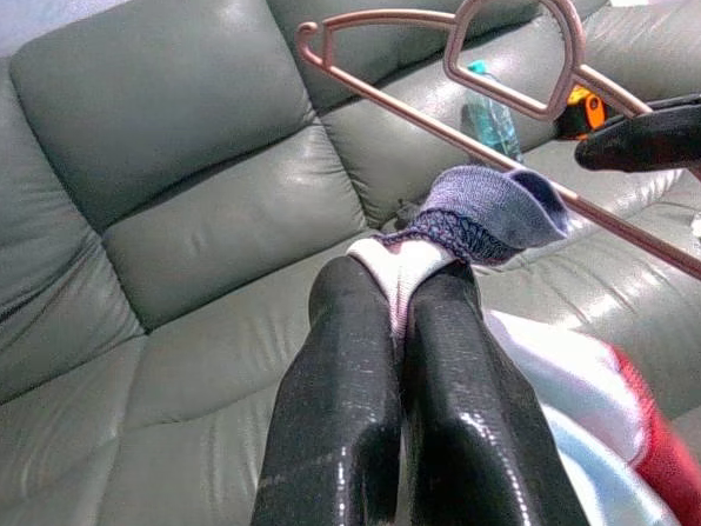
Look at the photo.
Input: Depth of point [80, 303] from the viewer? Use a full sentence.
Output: The estimated depth of point [80, 303] from the camera is 95.4 centimeters.
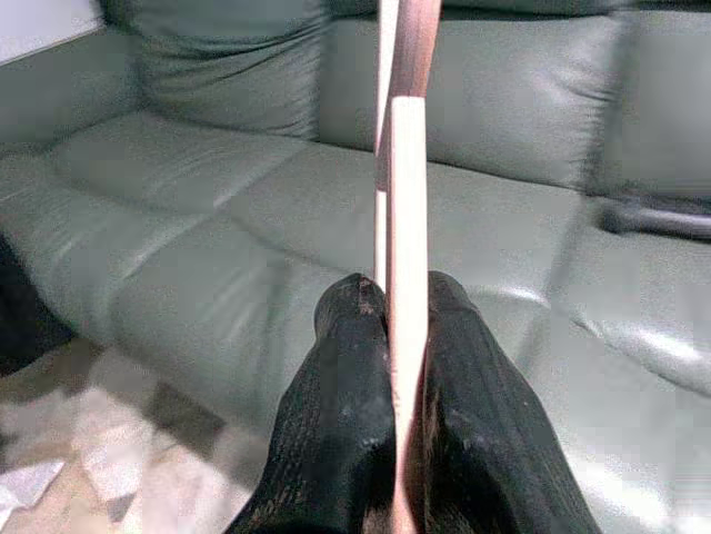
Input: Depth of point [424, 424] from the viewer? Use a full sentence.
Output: The estimated depth of point [424, 424] from the camera is 6.6 centimeters.
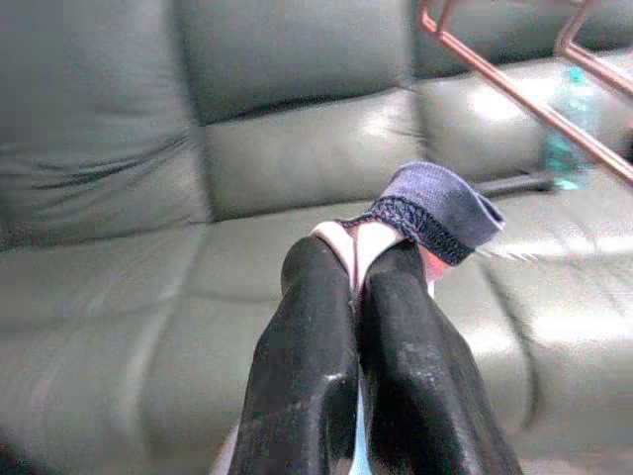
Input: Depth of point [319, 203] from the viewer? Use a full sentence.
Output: The estimated depth of point [319, 203] from the camera is 91.0 centimeters.
